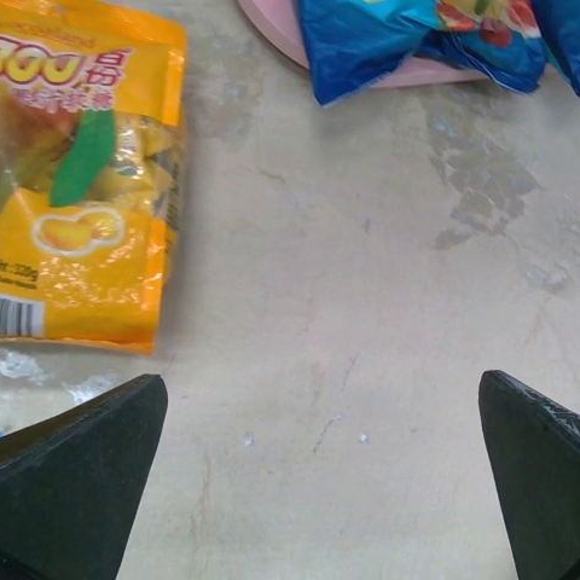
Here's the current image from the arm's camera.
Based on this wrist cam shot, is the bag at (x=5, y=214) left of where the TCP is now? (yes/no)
yes
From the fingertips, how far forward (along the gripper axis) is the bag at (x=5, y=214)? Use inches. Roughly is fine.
3 inches
